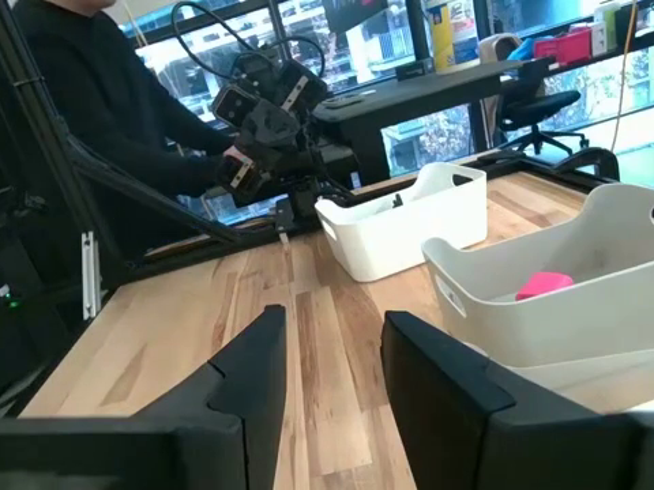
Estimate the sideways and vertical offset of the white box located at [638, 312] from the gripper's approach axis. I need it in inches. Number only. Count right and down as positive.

[+8.4, +3.4]

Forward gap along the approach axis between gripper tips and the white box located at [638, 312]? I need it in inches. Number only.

6.2

